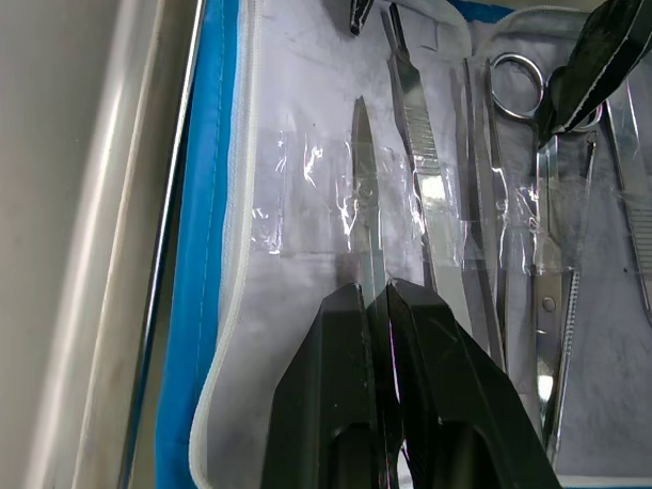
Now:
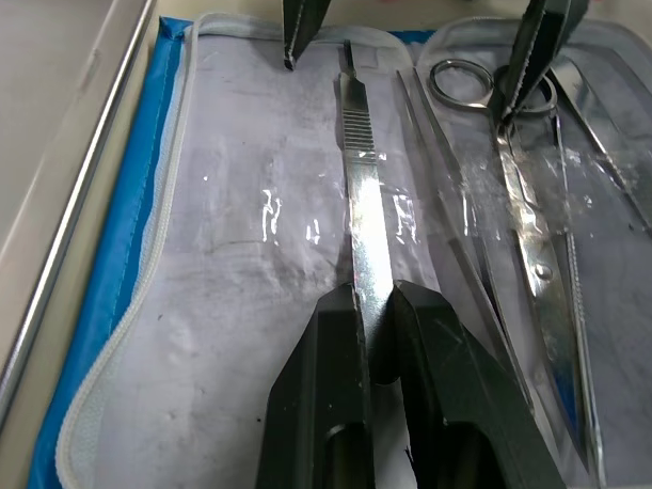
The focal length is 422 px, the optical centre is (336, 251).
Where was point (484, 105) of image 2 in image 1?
[532, 115]
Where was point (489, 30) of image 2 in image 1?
[556, 17]
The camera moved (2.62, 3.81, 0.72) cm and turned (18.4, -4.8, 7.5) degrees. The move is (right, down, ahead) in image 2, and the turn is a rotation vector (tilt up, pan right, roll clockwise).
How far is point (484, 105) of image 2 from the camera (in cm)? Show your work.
Same point in image 1: (532, 115)
Lens distortion: small
Without the rotation = (532, 115) rotated by (-18.4, 4.8, -7.5) degrees = (553, 226)
Shift in y = 226 - 105 = 121 px
Pixels from centre = 226 - 251 = -25 px
Depth = (focal length × move down - pixels from centre × move ahead) / shift = (422 × 3.81 - (-25) × 0.72) / 121 = (1607.82 - (-18)) / 121 = 1625.82 / 121 = 13.4 cm
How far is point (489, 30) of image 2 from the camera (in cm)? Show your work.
Same point in image 1: (556, 17)
Lens distortion: small
Without the rotation = (556, 17) rotated by (-18.4, 4.8, -7.5) degrees = (550, 140)
Shift in y = 140 - 30 = 110 px
Pixels from centre = 140 - 251 = -111 px
Depth = (focal length × move down - pixels from centre × move ahead) / shift = (422 × 3.81 - (-111) × 0.72) / 110 = (1607.82 - (-79.92)) / 110 = 1687.74 / 110 = 15.3 cm
